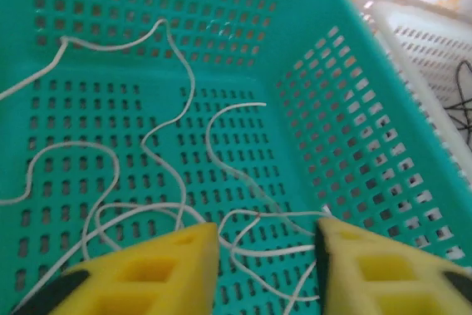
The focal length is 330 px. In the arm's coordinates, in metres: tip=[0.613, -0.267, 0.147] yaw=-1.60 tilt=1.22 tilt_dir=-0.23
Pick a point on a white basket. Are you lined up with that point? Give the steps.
White basket: at (427, 44)
Spot straight below the gripper: (164, 311)
Gap right in the image: about 0.202 m
Gap up in the image: about 0.243 m
Image right, in the arm's axes = (cos(yaw), sin(yaw)) = (cos(-1.60), sin(-1.60)) = (-0.029, -1.000)
Image up, in the arm's axes = (-sin(yaw), cos(yaw)) = (1.000, -0.029)
Move = gap right * image right + gap up * image up = 0.202 * (-0.029, -1.000) + 0.243 * (1.000, -0.029) = (0.237, -0.209) m
Goal = tip + move = (0.613, -0.267) + (0.237, -0.209) = (0.850, -0.476) m
Distance to move = sqrt(0.237^2 + (-0.209)^2) = 0.316 m
Lined up (within 0.02 m)? 0.316 >= 0.02, so no
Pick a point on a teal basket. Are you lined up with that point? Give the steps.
Teal basket: at (267, 32)
Spot straight below the gripper: (164, 311)
Gap right in the image: about 0.033 m
Gap up in the image: about 0.201 m
Image right, in the arm's axes = (cos(yaw), sin(yaw)) = (cos(-1.60), sin(-1.60)) = (-0.029, -1.000)
Image up, in the arm's axes = (-sin(yaw), cos(yaw)) = (1.000, -0.029)
Move = gap right * image right + gap up * image up = 0.033 * (-0.029, -1.000) + 0.201 * (1.000, -0.029) = (0.200, -0.039) m
Goal = tip + move = (0.613, -0.267) + (0.200, -0.039) = (0.813, -0.306) m
Distance to move = sqrt(0.200^2 + (-0.039)^2) = 0.204 m
Lined up (within 0.02 m)? 0.204 >= 0.02, so no
